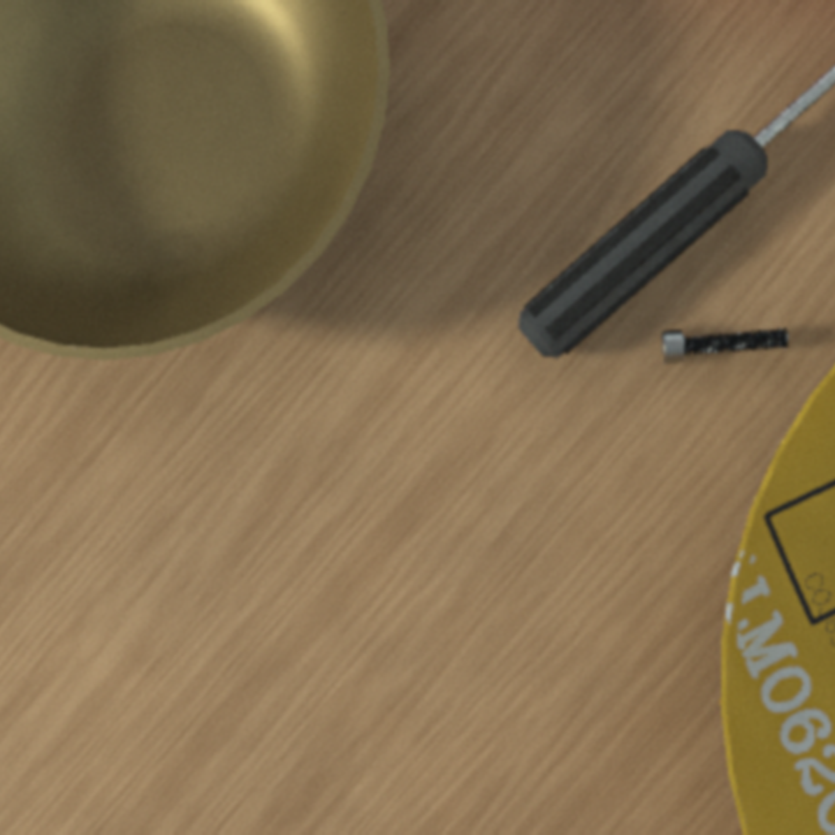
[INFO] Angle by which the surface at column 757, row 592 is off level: 40°
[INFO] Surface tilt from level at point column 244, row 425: 0°
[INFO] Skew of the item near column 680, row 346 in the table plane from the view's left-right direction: 3°
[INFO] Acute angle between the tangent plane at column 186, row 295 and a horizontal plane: 45°
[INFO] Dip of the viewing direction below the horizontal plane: 78°
